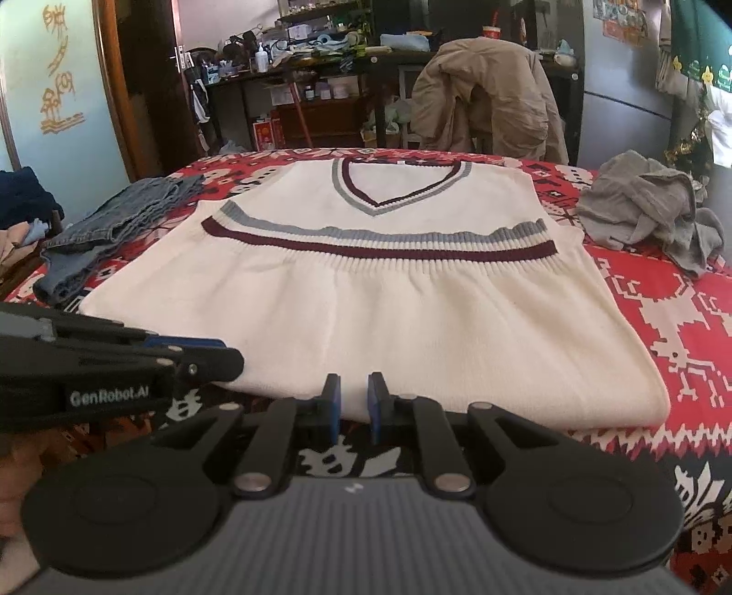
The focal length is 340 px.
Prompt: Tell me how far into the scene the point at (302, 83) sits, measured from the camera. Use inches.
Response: It's about 64.1 in away.

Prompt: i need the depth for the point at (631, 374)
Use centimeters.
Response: I'd estimate 14.5 cm.

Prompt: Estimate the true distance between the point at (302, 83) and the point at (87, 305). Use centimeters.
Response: About 185.5 cm apart.

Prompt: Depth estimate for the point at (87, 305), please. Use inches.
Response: It's 9.7 in away.

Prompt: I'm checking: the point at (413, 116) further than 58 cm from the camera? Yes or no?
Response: yes

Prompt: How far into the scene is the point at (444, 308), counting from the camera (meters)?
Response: 0.211 m or so.

